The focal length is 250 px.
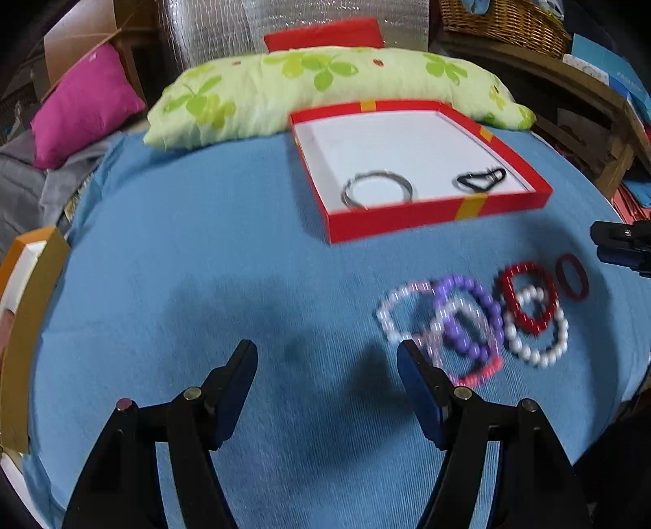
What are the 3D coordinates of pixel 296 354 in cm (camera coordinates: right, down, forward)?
(-1.7, 4.5, 14.3)

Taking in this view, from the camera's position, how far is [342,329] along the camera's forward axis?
150mm

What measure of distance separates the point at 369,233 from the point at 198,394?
158 mm

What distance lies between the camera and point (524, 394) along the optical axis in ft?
0.36

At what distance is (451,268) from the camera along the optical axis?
167 millimetres

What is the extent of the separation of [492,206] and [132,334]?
33.4 cm

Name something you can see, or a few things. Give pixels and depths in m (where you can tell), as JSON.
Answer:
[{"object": "red box", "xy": [440, 217], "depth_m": 0.186}, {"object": "orange box", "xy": [24, 325]}, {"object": "pink cushion", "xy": [81, 106]}, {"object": "silver bangle", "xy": [376, 189]}, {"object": "wicker basket", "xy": [505, 20]}, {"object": "long green-flowered pillow", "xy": [325, 81], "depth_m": 0.302}]

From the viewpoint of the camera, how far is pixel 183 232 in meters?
0.22

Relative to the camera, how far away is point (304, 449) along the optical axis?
11.2 cm

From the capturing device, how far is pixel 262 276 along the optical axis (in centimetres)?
17.8

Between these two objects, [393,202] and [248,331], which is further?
[393,202]

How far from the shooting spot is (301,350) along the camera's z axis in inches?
5.67

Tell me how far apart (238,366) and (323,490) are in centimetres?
8.7

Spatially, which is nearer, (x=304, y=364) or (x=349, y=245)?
(x=304, y=364)

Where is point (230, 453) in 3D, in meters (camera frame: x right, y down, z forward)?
(-0.055, 0.101, 0.112)

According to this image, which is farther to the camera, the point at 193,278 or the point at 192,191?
the point at 192,191

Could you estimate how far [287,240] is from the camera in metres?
0.20

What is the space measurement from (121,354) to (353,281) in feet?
0.65
